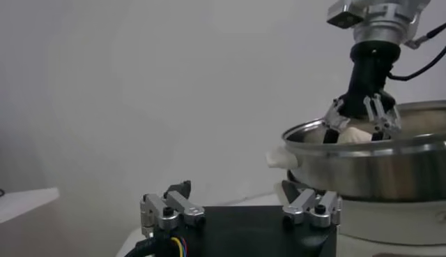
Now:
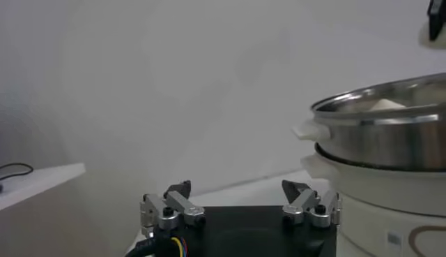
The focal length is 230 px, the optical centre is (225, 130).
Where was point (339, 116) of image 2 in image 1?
[306, 147]
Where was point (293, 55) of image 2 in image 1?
[272, 80]
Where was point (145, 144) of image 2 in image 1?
[127, 165]
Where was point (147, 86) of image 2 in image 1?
[129, 107]
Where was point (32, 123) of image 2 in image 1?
[8, 143]
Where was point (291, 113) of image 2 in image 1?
[272, 135]
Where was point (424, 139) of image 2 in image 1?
[381, 172]
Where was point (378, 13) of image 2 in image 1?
[350, 43]
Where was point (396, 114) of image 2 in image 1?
[356, 147]
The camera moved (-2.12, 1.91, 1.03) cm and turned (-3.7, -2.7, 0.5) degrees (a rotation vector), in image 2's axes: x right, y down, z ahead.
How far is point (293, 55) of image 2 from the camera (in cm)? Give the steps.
In image 1: (272, 80)
Lens distortion: small
Without the rotation = (272, 80) rotated by (3.7, 2.7, -0.5) degrees = (284, 63)
Parallax in x = 284 − 293 = -9 px, too small to triangulate
Depth ≈ 63.9 cm
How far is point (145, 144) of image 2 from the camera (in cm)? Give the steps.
In image 1: (127, 165)
Lens distortion: small
Without the rotation = (127, 165) rotated by (3.7, 2.7, -0.5) degrees = (140, 150)
Parallax in y = 150 − 144 = 6 px, too small to triangulate
Depth ≈ 68.5 cm
